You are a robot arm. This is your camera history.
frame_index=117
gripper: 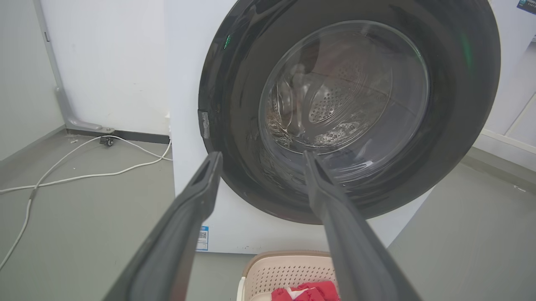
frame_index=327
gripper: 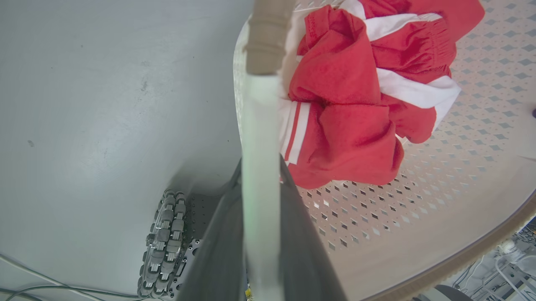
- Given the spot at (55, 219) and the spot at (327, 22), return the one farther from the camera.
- the spot at (55, 219)
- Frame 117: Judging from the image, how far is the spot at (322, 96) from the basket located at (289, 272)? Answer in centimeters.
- 44.7 centimeters
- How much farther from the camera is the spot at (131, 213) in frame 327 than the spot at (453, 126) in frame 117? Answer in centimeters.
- 8.8 centimeters
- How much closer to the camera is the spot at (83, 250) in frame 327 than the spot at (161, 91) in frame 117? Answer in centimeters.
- 50.4 centimeters
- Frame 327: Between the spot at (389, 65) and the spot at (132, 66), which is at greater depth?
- the spot at (132, 66)
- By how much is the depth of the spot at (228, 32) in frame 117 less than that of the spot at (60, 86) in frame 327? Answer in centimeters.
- 4.5 centimeters
